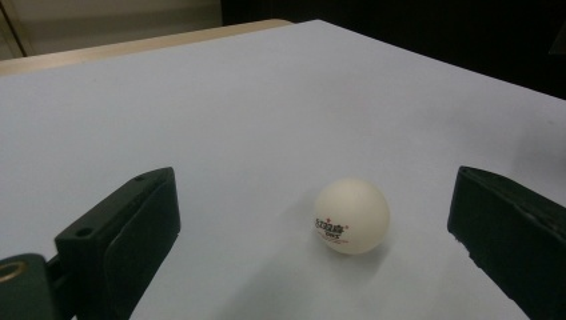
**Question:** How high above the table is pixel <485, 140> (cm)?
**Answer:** approximately 0.0 cm

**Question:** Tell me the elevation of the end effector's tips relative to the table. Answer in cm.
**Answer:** approximately 6.2 cm

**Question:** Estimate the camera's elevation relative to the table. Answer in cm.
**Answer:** approximately 14.0 cm

